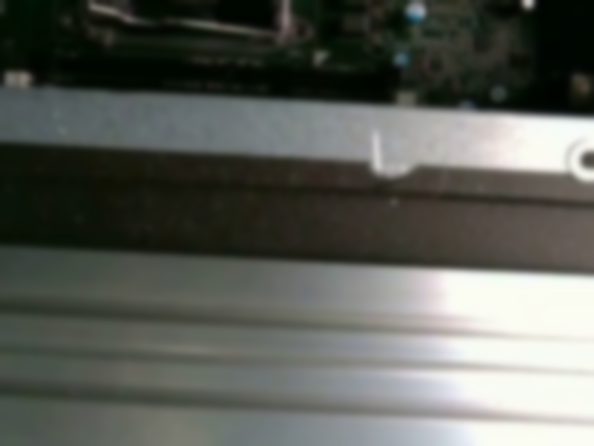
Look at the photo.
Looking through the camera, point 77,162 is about 57 mm away.
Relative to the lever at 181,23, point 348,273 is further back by 42 mm.
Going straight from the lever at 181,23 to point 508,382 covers 218 mm.
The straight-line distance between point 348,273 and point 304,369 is 50 mm.
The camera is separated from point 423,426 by 237 mm.
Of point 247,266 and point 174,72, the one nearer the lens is point 174,72.
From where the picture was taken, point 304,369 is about 237 mm away.
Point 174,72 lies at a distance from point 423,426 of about 194 mm.
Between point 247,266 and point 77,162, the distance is 184 mm.
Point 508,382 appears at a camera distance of 240 mm.
